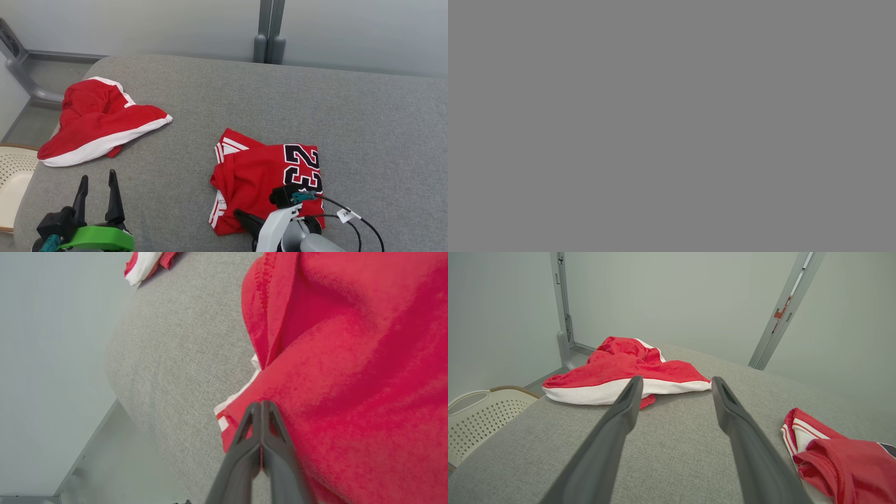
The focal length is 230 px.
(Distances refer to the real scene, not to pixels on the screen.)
The spot at column 10, row 324 lies at a distance from the spot at column 169, row 308 of about 26 in.
The z-distance from the camera to the spot at column 10, row 324 is 27 in.
Along the camera's viewing axis, the spot at column 166, row 412 is 9 in out.
Measured from the camera, the closer of the spot at column 169, row 308 and the spot at column 69, row 297 is the spot at column 169, row 308.
Relative to the camera, the spot at column 253, row 300 sits at a depth of 5 in.
The image puts the spot at column 43, row 317 at a depth of 31 in.
The distance between the lens and the spot at column 165, row 397 is 10 in.
The direct distance between the spot at column 69, row 297 and the spot at column 43, row 317 works out to 4 in.
